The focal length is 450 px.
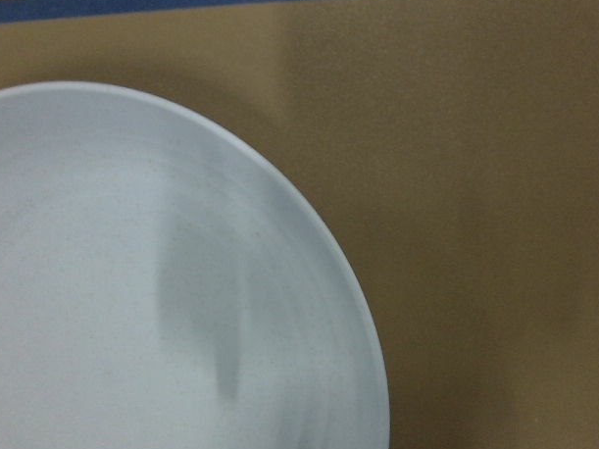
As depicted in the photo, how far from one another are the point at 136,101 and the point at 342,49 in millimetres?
76

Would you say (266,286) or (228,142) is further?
(266,286)

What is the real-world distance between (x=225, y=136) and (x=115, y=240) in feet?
0.220

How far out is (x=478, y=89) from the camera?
162mm

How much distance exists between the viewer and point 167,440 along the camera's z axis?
18.3 centimetres

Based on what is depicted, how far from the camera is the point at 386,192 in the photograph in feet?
0.556

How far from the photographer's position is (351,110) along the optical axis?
16.9 centimetres

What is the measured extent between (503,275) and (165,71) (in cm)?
15.0

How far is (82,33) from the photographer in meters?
0.182

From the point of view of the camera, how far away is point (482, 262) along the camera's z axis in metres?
0.166

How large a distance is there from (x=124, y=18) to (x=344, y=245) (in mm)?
124

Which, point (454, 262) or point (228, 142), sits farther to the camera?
point (454, 262)

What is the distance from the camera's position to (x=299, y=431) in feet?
0.561

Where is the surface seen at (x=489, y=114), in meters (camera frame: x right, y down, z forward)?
(0.068, -0.039, 0.162)

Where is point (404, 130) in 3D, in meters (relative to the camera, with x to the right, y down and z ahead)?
(0.039, -0.034, 0.167)

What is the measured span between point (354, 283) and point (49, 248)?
0.124m

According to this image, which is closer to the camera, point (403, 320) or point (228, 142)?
point (228, 142)

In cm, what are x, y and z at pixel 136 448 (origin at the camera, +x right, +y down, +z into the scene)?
(-6.7, 9.2, 18.5)

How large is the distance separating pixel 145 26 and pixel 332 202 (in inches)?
3.95

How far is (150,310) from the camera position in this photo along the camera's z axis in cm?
17.9

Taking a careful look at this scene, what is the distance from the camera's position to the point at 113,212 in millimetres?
176
